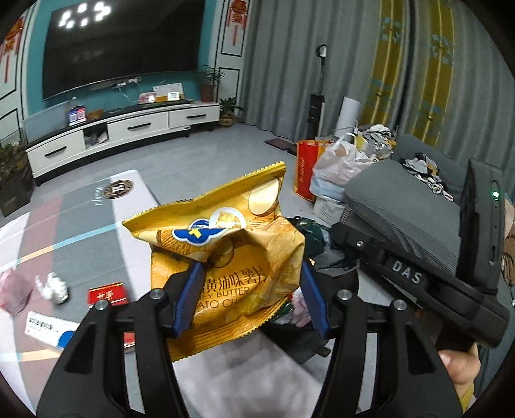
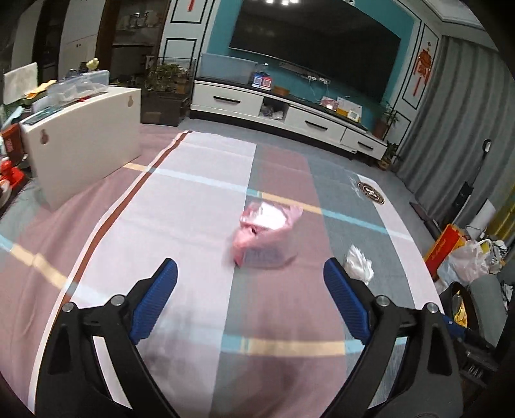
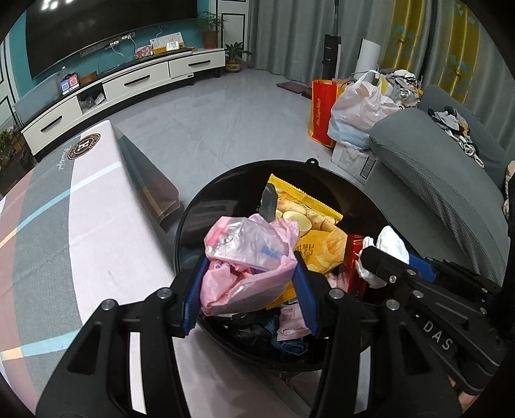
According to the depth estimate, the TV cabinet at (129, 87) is 120.4 centimetres from the camera.
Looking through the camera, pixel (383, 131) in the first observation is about 100.6 centimetres away.
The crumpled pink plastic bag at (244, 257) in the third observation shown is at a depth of 9.9 centimetres.
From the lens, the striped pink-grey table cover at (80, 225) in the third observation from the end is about 28.7 centimetres away.
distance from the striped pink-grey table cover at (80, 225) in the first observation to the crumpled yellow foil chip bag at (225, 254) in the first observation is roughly 37.2 centimetres
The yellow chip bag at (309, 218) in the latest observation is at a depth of 20.1 centimetres.
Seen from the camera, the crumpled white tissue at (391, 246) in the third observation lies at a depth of 12.0 centimetres.
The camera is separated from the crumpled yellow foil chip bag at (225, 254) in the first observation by 10.7 centimetres.
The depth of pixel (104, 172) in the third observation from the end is 124.3 centimetres.
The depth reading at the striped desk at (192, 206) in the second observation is 24.3 centimetres.
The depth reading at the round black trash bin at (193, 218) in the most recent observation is 18.0 centimetres.
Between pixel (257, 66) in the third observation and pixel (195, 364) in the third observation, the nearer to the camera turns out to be pixel (195, 364) in the third observation.
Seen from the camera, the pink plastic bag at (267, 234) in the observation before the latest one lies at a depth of 17.2 centimetres.
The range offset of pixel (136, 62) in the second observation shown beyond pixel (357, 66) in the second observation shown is 77.2 centimetres.
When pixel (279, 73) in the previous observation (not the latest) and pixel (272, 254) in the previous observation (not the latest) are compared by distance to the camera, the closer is pixel (272, 254) in the previous observation (not the latest).
